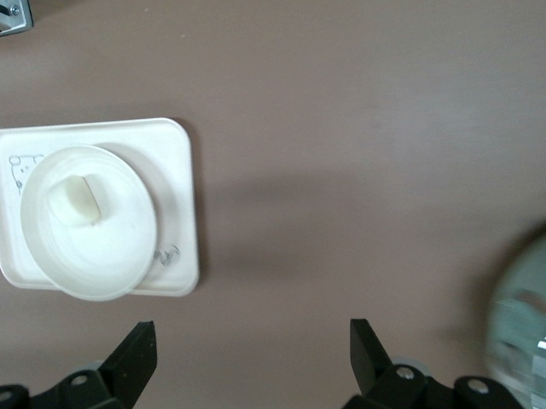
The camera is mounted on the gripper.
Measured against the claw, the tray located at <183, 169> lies left.
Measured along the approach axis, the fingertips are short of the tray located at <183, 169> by 24 cm.
